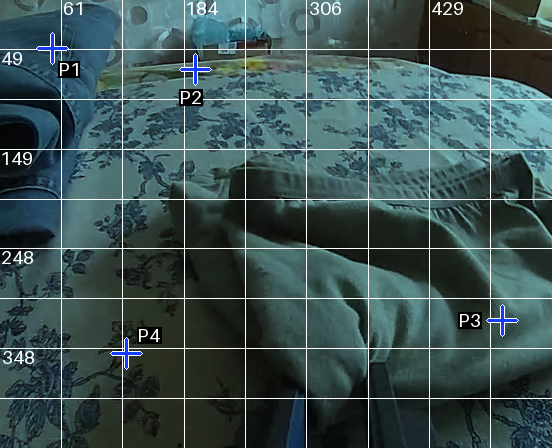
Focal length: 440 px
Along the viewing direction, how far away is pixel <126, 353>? approximately 15.6 cm
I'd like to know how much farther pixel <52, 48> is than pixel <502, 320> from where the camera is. approximately 11.9 cm
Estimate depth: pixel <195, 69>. approximately 116.9 cm
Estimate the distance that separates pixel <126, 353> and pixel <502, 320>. approximately 13.7 cm
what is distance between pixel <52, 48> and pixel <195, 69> approximately 97.4 cm
